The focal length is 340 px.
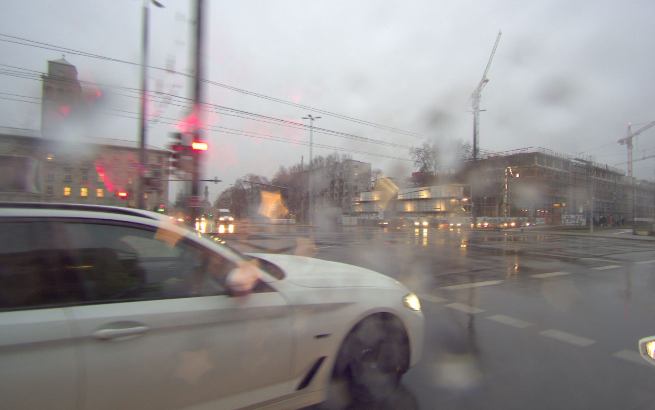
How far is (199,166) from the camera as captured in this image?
10.00 metres

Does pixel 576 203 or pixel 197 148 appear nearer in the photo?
pixel 197 148

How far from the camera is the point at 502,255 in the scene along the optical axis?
39.5 m

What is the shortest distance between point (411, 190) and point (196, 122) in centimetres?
7170

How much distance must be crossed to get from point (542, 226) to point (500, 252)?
8.09 m

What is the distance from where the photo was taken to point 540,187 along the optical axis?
7965 centimetres

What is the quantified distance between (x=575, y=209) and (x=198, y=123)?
65.2m

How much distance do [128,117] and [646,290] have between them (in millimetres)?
34146

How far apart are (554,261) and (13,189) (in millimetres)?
60827

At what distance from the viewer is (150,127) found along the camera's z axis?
60.2ft

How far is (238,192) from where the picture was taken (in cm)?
1699

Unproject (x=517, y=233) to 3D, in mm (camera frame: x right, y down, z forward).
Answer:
(18463, 2491, 33120)

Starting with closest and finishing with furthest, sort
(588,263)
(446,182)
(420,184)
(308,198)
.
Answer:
(588,263) → (308,198) → (446,182) → (420,184)

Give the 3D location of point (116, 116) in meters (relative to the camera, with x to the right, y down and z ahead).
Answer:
(-11.11, -4.54, 17.49)

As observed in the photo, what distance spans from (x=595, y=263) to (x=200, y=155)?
12.0 m

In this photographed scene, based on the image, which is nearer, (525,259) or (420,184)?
(525,259)

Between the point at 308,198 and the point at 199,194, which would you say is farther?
the point at 308,198

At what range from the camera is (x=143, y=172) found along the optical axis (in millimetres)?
18450

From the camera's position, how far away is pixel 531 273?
321 inches

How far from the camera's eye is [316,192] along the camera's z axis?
44.0 metres

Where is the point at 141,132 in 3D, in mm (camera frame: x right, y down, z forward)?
(-10223, -3913, 18232)

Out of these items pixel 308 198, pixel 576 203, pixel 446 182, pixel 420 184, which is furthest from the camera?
pixel 420 184

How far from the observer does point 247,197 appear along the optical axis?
1732 cm
